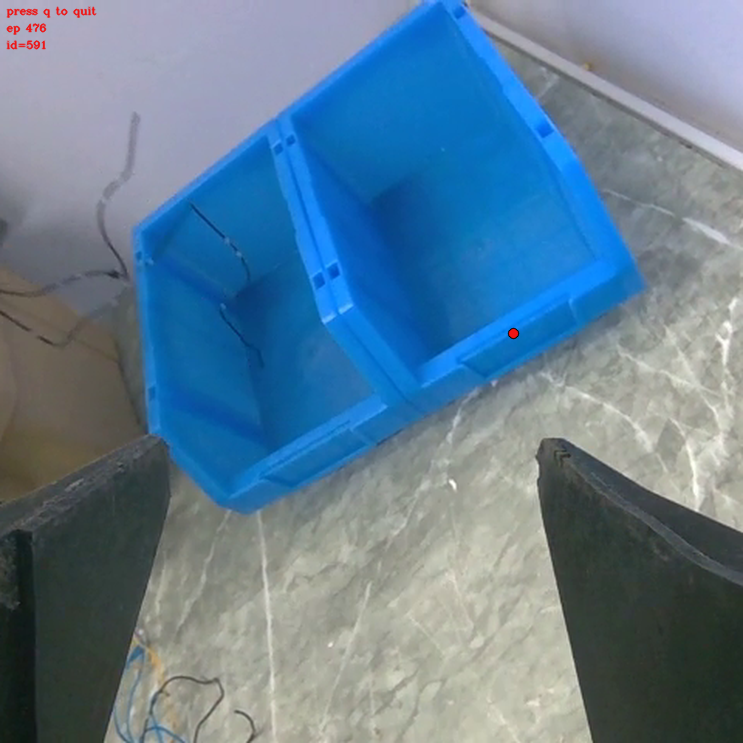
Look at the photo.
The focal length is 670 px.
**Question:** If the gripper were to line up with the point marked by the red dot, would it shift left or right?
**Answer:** right

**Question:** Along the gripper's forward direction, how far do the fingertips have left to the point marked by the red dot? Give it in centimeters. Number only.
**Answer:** 18.7

